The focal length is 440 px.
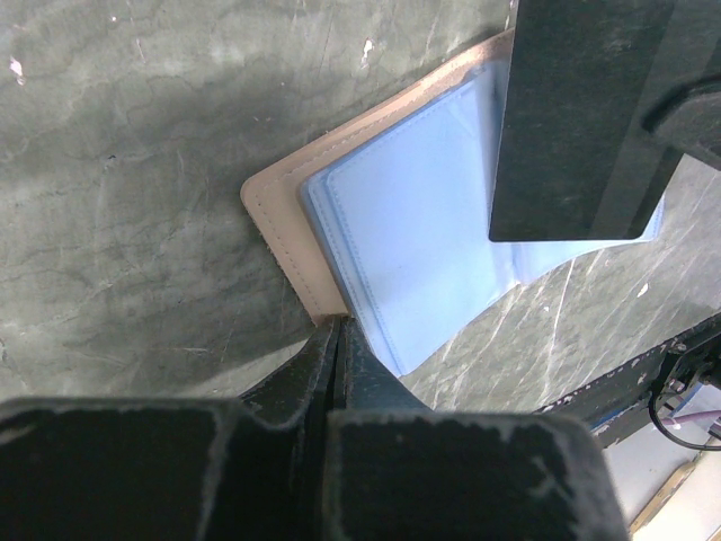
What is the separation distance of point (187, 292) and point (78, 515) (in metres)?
0.097

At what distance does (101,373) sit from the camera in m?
0.119

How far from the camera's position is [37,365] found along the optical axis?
0.109 meters

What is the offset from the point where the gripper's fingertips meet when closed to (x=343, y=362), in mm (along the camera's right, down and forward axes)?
(-5, 2, -47)

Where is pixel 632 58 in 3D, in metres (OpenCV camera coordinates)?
(0.069, -0.055, 0.111)

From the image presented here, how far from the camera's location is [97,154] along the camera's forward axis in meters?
0.095

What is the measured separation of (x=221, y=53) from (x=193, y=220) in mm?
40

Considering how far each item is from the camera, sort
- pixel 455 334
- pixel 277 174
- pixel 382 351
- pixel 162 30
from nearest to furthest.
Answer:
pixel 162 30 < pixel 277 174 < pixel 382 351 < pixel 455 334

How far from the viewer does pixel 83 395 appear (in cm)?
11.9

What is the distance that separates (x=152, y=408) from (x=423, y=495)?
0.84 inches

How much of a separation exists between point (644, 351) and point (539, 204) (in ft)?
0.881

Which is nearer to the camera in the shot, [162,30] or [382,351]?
[162,30]

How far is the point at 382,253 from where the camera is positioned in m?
0.136

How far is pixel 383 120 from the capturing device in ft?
0.394

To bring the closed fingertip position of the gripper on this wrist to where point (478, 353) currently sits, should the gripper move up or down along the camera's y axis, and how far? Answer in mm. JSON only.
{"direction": "down", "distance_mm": 20}

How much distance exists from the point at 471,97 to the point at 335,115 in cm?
4.2

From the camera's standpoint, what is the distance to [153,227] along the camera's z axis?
0.354ft

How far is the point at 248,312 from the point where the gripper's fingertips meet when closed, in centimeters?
3.9

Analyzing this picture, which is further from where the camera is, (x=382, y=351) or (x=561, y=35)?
(x=382, y=351)

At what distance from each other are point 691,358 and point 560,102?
14.96 inches

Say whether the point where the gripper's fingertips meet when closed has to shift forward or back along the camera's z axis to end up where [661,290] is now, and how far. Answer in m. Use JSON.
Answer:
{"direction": "forward", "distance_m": 0.152}

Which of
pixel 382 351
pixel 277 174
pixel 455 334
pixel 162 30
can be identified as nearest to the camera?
pixel 162 30

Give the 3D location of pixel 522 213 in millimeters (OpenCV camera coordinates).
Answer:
(57, -21, 154)

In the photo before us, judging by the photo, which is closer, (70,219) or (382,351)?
(70,219)

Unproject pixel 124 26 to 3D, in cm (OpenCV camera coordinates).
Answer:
(-4.7, -4.9, 8.6)

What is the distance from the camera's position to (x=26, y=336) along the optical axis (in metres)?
0.105

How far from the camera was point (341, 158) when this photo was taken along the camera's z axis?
0.116 metres
